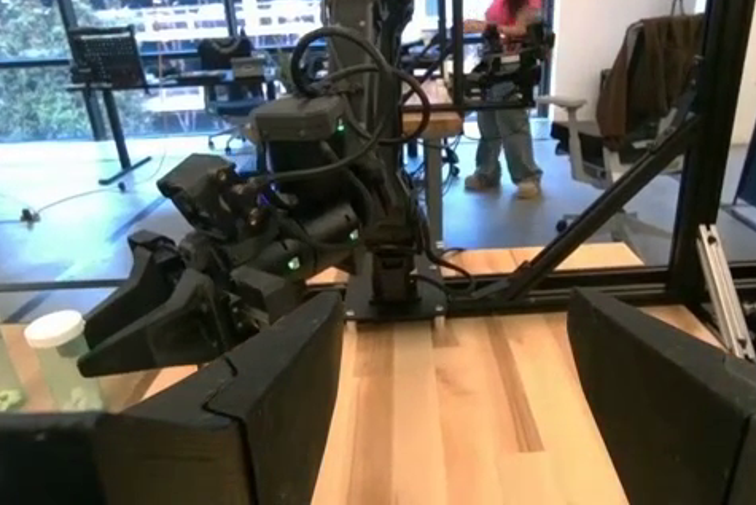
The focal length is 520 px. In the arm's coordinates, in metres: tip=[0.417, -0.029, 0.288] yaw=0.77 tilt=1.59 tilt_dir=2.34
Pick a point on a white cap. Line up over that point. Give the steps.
White cap: pixel (56, 328)
Spot straight below the gripper: below the picture
Error right in the picture ~ -0.222 m
Error up in the picture ~ 0.166 m
Picture right, in the arm's axes = (cos(yaw), sin(yaw)) = (cos(0.77), sin(0.77)) = (0.718, 0.696)
Picture up, in the arm's axes = (-sin(yaw), cos(yaw)) = (-0.696, 0.718)
Move = error right * picture right + error up * picture up = -0.222 * (0.718, 0.696) + 0.166 * (-0.696, 0.718) = (-0.275, -0.035) m
Target = tip + move = (0.417, -0.029) + (-0.275, -0.035) = (0.142, -0.064) m
Distance to move = sqrt((-0.275)**2 + (-0.035)**2) = 0.277 m
Lined up to begin with (within 0.02 m)? 0.277 >= 0.02, so no
